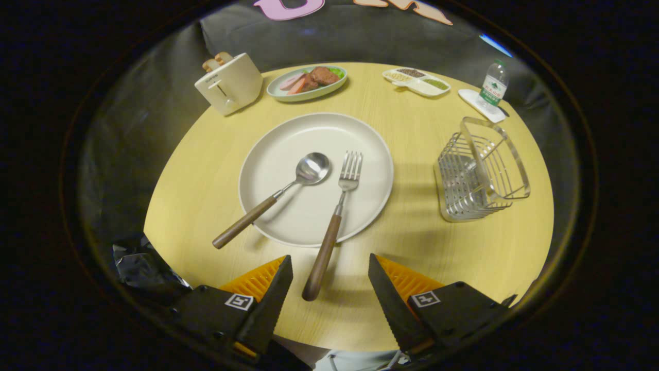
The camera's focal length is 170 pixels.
In the actual world, the spoon at <280, 192> is how far from the cream toaster at <228, 85>? A rough figure will do.
=> 35 centimeters
Which one is more in the foreground, the round wooden tabletop at <442, 248> or the white plate at <278, 144>?
=> The round wooden tabletop
Range to the spoon at <280, 192>? A rough figure will do.
=> 20 centimeters
Report the depth value at the cream toaster at <228, 85>. A rough figure will do.
=> 26 centimeters
Is the spot at <432, 198> nearer the camera than the spot at <367, 77> is? Write 1 for yes and 0 for no.
=> 1
What's the camera depth reading for the spot at <437, 144>? A rough figure will do.
=> 23 centimeters
From the camera's point of view, is the spot at <441, 121> or the spot at <409, 239> farther away?
=> The spot at <441, 121>
Please report the distance between the lens and the spot at <471, 224>. A rough figure will do.
=> 17 centimeters
